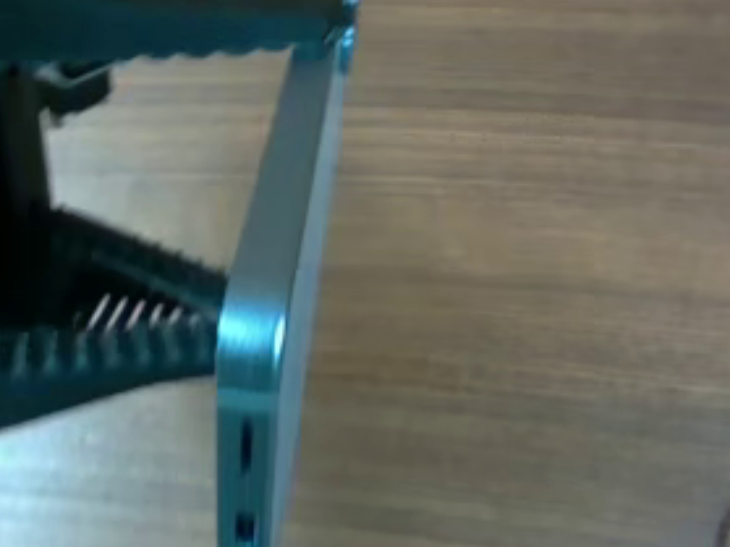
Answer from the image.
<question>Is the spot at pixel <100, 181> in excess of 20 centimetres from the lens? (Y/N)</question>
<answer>Y.</answer>
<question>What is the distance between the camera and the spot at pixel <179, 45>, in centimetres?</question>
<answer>Approx. 14.0 centimetres.</answer>
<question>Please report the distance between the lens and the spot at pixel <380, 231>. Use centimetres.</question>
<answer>Approx. 47.5 centimetres.</answer>
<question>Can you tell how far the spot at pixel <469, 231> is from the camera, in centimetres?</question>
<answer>Approx. 47.4 centimetres.</answer>
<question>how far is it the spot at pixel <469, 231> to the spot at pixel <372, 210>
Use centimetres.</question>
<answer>Approx. 5.4 centimetres.</answer>
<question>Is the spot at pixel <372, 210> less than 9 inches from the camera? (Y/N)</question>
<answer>N.</answer>
